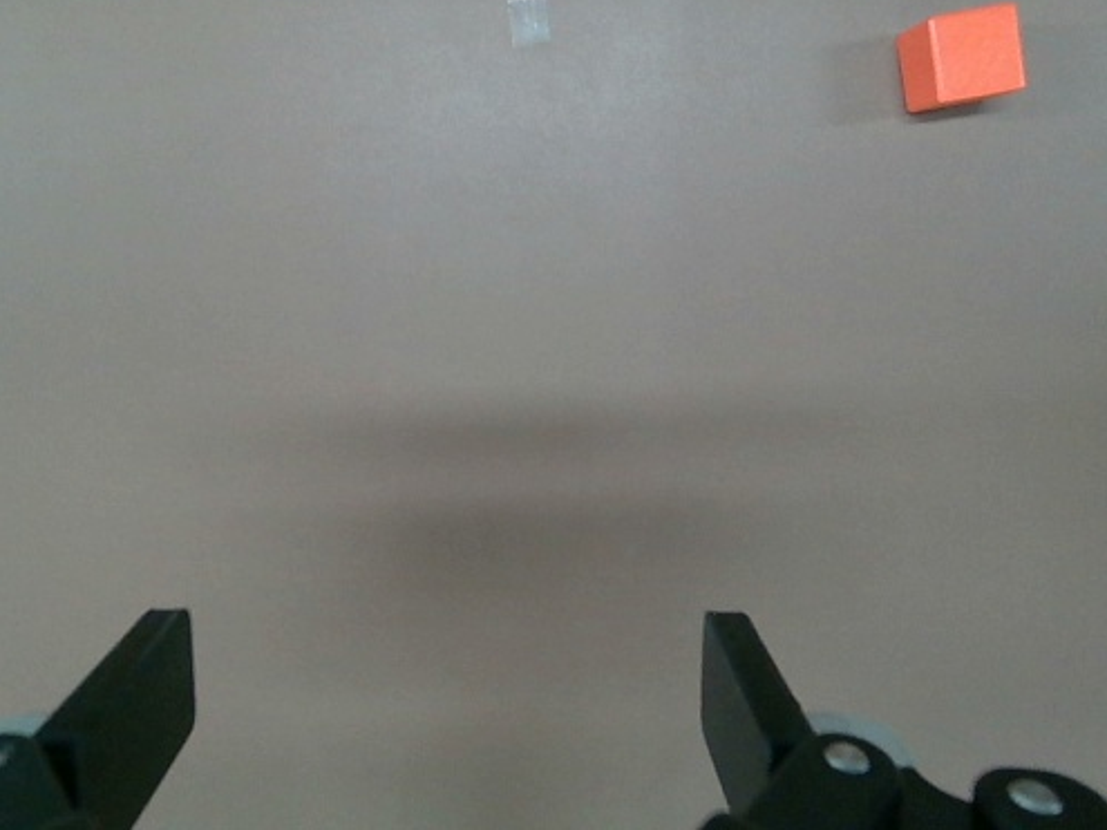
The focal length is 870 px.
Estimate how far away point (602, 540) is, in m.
0.573
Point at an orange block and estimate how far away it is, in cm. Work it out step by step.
Location: (958, 57)
Edge pixels: (952, 12), (970, 102)
Span in the image = sqrt((970 - 952)**2 + (102 - 12)**2) = 92 px
Physical span ~ 5.2 cm
Depth = focal length * physical span / span in the image = 870 * 5.2 / 92 = 49.2 cm
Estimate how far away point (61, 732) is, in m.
0.114
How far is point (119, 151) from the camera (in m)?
0.567
